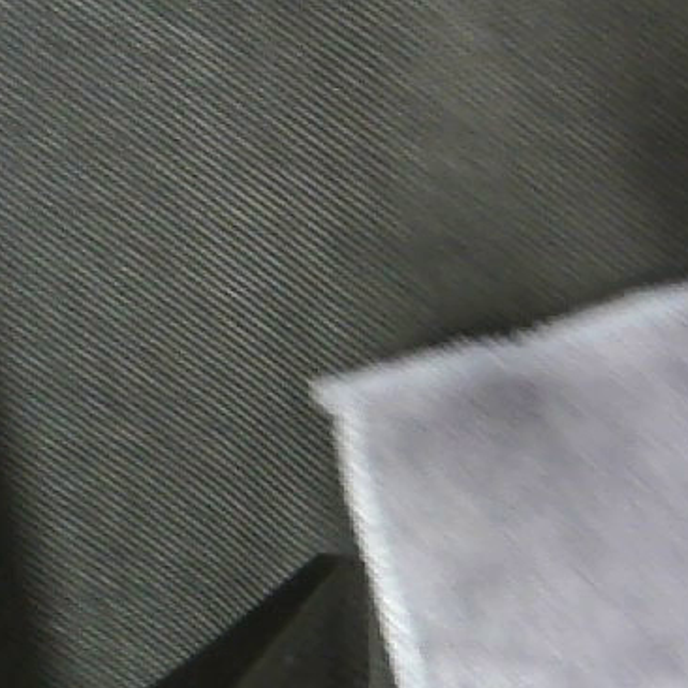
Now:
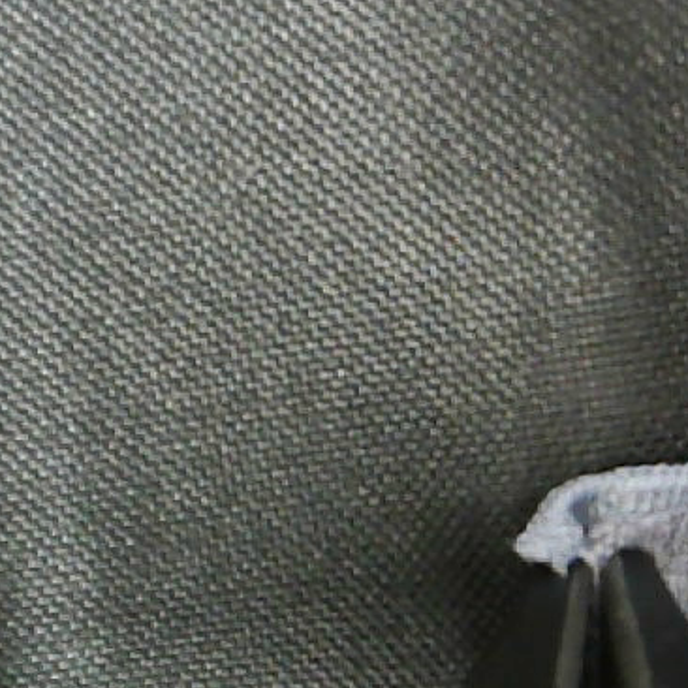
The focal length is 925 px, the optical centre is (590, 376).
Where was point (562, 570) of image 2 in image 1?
on the gripper
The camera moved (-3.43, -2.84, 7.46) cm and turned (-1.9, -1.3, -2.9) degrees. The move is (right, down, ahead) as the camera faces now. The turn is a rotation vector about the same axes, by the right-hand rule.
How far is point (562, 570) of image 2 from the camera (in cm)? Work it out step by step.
In image 1: it moves with the camera, so can't triangulate
Depth by eye ≈ 10.9 cm
